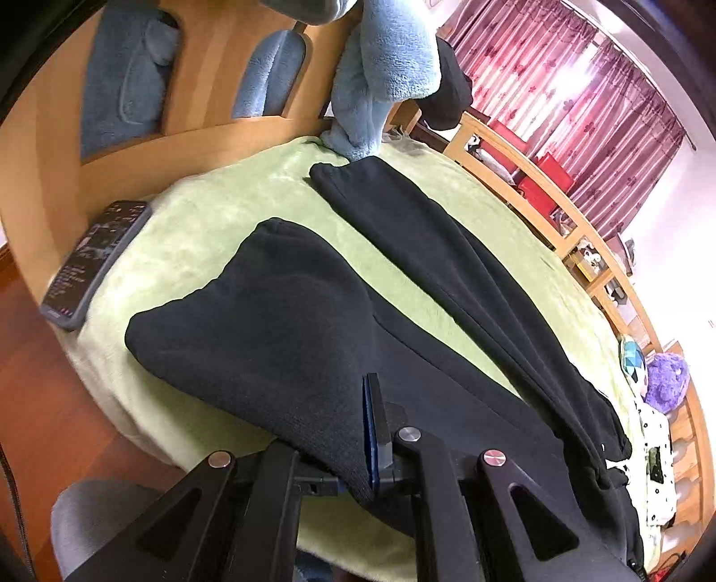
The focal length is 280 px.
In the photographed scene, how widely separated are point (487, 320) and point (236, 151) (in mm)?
440

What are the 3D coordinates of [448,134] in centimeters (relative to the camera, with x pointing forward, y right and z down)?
(149.5, 64.0, -118.6)

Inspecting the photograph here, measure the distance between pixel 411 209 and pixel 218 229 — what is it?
30.7cm

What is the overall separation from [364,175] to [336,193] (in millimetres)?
99

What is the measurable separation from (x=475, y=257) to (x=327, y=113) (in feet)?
1.38

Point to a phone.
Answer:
[94,263]

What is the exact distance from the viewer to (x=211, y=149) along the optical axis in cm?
29.8

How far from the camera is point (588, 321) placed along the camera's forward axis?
0.76 metres

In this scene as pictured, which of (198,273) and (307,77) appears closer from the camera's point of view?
(198,273)

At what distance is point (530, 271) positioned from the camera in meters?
0.66

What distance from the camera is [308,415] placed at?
0.09m

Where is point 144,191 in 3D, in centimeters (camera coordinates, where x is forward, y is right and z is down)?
(23.6, -24.9, -14.2)

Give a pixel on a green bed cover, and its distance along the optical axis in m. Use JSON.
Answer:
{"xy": [210, 215], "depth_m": 0.237}

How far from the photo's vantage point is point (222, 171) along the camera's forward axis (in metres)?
0.29

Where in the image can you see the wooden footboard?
[210, 71]

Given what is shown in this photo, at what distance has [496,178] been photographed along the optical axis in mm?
933

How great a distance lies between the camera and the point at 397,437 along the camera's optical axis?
7.7 centimetres

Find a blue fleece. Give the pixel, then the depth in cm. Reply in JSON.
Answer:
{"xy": [380, 75], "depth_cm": 34.5}

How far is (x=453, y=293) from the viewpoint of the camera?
341 mm

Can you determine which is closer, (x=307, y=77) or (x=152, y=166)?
(x=152, y=166)

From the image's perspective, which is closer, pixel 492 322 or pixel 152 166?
pixel 152 166
